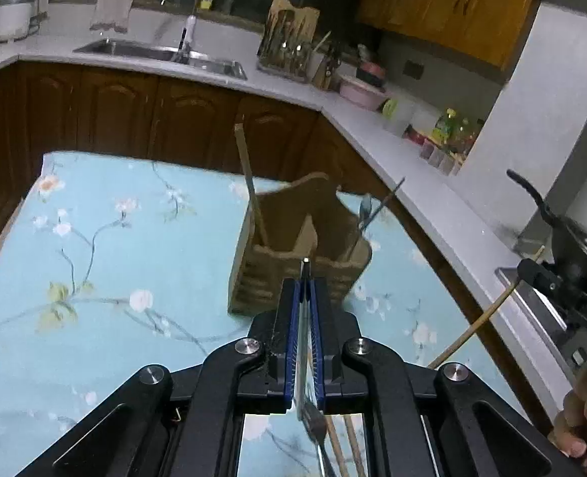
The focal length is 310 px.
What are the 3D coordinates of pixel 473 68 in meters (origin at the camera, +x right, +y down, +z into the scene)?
(0.806, -0.737, 1.055)

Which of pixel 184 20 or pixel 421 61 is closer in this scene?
pixel 184 20

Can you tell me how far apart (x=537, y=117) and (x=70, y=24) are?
2199mm

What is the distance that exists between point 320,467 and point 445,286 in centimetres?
49.7

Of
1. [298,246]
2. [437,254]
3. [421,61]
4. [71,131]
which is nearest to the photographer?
[298,246]

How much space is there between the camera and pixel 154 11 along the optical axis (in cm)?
120.8

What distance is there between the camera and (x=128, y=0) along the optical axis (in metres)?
1.102

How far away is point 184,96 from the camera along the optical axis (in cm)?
111.0

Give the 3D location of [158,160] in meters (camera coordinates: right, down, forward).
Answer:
(-0.612, -0.339, 1.271)

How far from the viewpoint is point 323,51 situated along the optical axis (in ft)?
5.058

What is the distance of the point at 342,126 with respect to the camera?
110.6 centimetres

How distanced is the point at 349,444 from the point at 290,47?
1.627m

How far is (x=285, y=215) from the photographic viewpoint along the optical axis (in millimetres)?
371

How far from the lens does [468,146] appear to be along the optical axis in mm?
1094

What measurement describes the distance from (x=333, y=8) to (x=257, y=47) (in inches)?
22.80

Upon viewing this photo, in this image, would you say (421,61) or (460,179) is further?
(421,61)

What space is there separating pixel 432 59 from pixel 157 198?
5.168 feet

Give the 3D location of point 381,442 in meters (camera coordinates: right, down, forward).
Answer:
(0.016, 0.040, 0.048)

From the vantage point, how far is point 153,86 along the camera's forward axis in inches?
41.09

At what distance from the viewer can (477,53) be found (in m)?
0.793

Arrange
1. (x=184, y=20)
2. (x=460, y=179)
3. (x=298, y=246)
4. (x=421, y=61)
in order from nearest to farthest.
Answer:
(x=298, y=246)
(x=460, y=179)
(x=184, y=20)
(x=421, y=61)

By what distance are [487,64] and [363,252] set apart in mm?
958

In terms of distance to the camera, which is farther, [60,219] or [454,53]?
[454,53]
